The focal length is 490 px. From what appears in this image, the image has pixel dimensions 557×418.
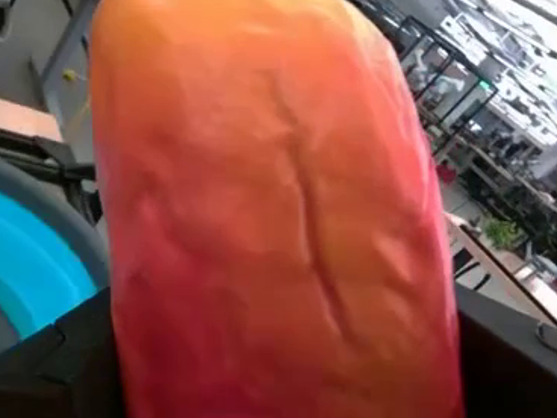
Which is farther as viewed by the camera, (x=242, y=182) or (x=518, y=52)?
(x=518, y=52)

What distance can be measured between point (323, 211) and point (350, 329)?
0.050ft

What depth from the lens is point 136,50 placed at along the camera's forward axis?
6.4 cm

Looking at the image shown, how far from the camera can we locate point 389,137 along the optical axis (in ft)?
0.219

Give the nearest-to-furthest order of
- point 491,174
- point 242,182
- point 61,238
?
point 242,182 < point 61,238 < point 491,174

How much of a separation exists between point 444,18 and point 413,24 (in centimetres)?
27.2

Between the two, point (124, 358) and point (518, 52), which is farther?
point (518, 52)

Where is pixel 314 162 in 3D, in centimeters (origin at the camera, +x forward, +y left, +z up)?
(6.3, -0.4, 0.6)

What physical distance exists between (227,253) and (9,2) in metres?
2.359

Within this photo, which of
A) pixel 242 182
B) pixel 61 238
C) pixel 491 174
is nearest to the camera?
pixel 242 182

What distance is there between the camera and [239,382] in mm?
63

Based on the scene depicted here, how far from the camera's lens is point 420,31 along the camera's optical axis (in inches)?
172.02

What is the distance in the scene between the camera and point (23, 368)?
0.058 metres

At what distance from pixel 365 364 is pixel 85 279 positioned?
0.260m

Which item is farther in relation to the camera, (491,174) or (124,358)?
(491,174)

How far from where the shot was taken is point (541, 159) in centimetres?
401.5

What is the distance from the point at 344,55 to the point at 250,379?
4.4cm

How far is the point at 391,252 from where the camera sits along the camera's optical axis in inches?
2.57

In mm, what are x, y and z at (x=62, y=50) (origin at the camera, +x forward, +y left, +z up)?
(2479, 1153, 845)

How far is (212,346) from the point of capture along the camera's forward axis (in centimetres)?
6.3

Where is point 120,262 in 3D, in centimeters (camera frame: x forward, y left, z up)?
(6.7, 2.2, -0.8)

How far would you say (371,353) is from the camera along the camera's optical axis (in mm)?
64
